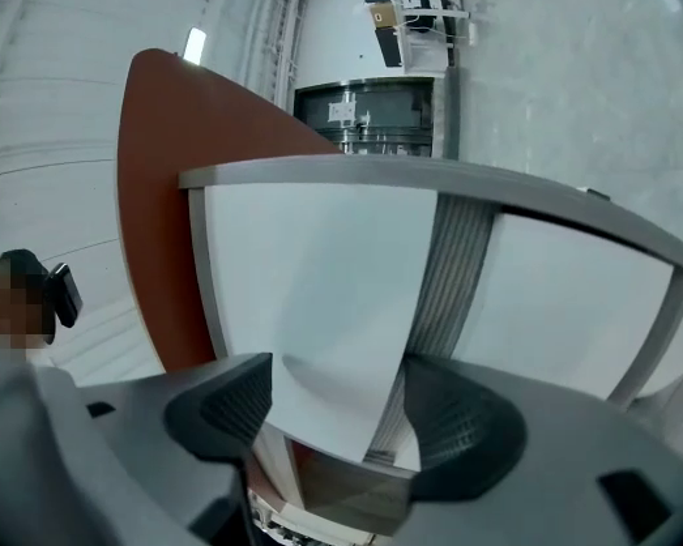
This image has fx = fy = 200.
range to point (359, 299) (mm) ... 75
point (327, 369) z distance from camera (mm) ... 94
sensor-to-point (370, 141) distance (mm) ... 2665
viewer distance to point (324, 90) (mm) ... 2521
